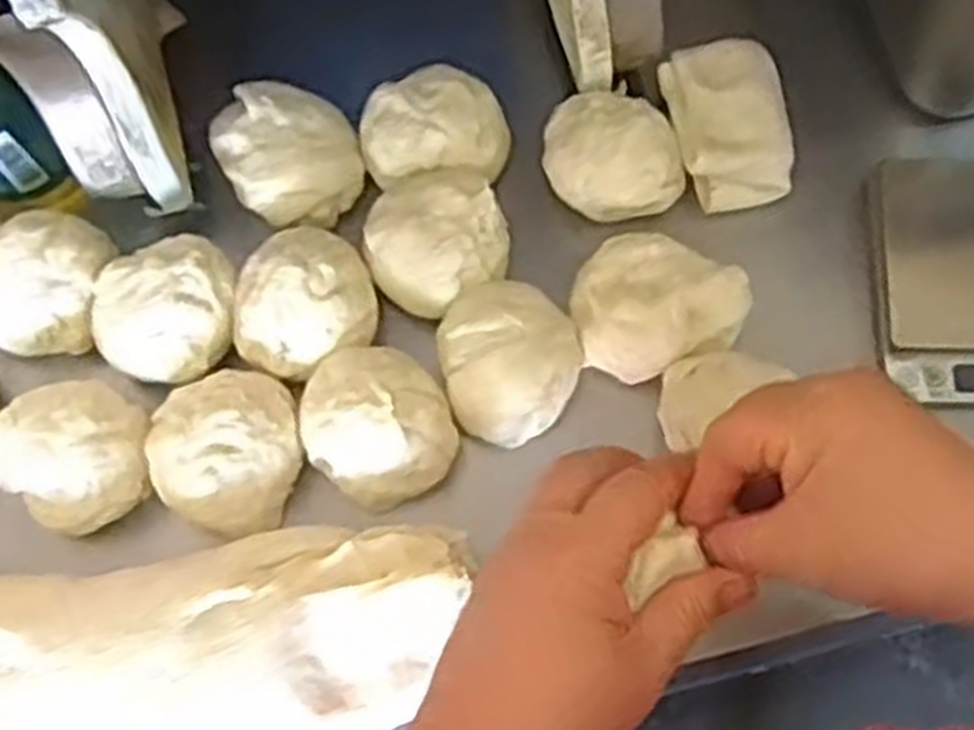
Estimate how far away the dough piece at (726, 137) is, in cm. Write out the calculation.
Edges: (707, 43), (757, 207)
Actual span: about 8.6 cm
Span in pixels = sqrt((757 - 707)^2 + (207 - 43)^2) = 171 px
Focal length: about 1090 px
Depth = focal length * actual span / span in pixels = 1090 * 8.6 / 171 = 54.8 cm
